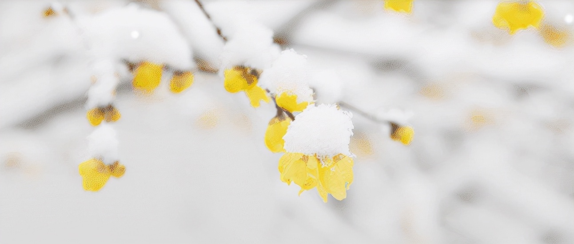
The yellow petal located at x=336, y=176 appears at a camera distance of 0.099 m.
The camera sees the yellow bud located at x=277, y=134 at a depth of 0.111 m.
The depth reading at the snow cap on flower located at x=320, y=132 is 0.101 m.
